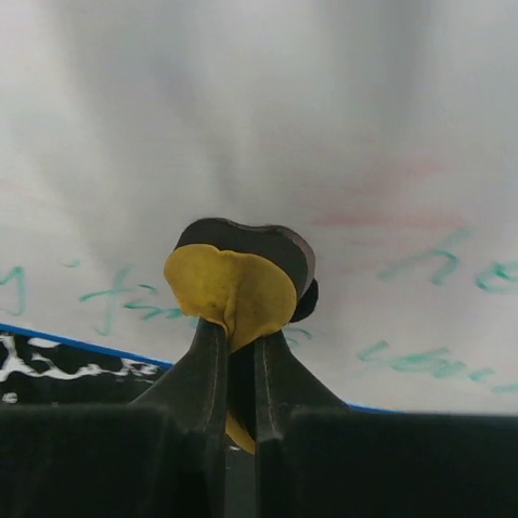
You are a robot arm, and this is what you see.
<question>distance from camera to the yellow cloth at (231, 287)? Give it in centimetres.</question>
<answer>Roughly 11.6 centimetres.</answer>
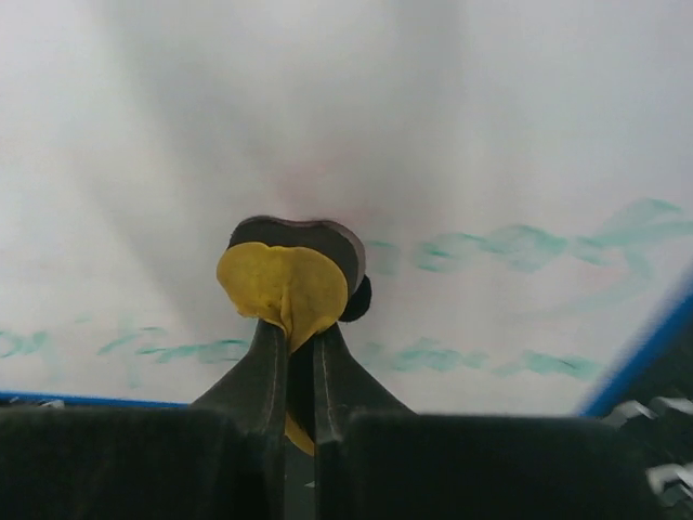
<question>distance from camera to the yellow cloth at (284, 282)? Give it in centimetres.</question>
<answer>Roughly 11.5 centimetres.</answer>
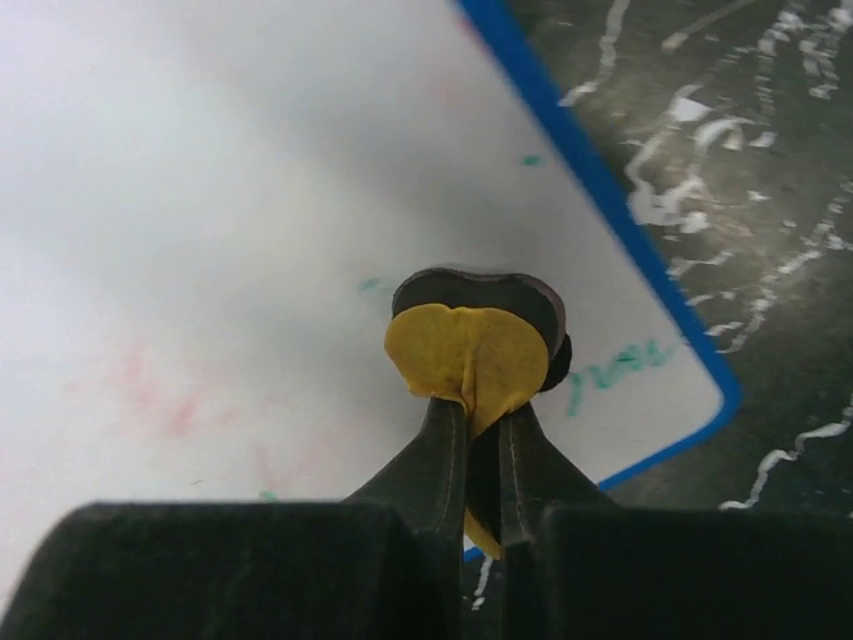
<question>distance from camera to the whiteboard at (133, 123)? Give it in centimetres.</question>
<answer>Roughly 10.9 centimetres.</answer>
